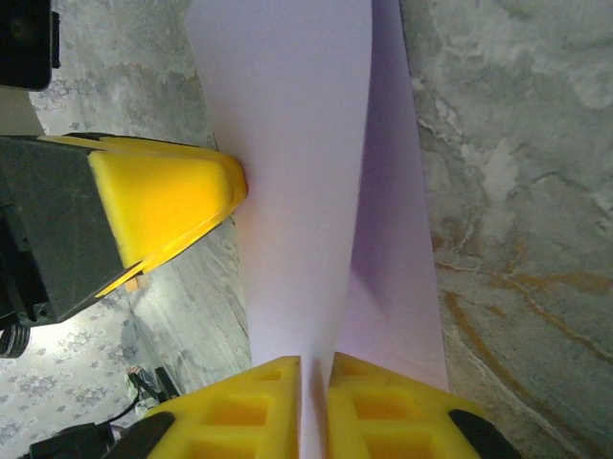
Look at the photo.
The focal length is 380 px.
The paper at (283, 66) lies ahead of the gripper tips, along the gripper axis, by 0.04 metres.
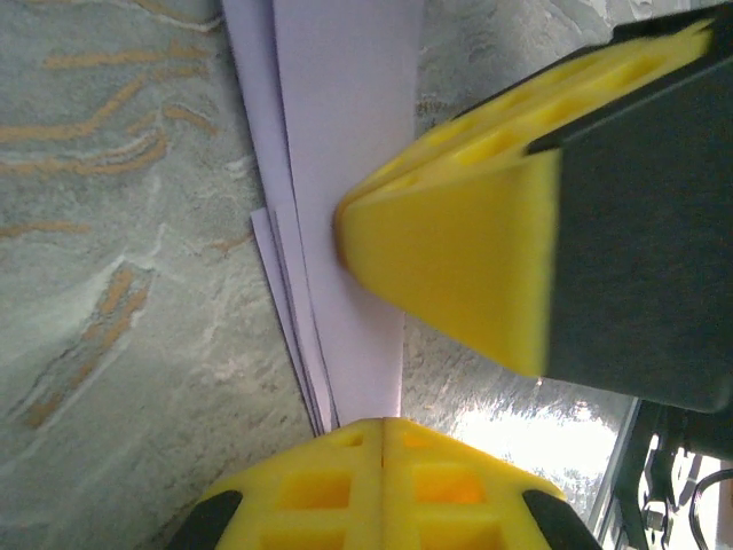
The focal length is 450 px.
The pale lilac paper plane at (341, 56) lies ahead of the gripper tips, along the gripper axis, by 0.03 metres.
